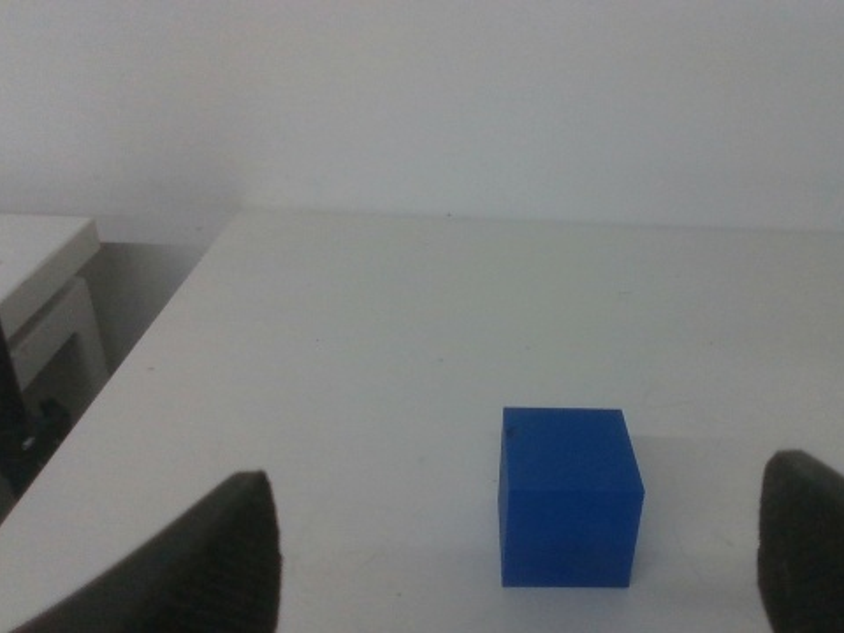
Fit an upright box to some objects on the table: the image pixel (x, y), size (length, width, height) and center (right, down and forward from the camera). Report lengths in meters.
1. blue cube: [570, 502], [0.051, 0.047, 0.055], [0.056, 0.075, 0.314] m

